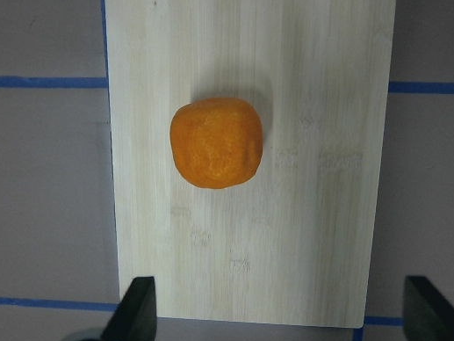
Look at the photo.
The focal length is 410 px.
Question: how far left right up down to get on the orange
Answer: left 3.4 cm, up 4.9 cm

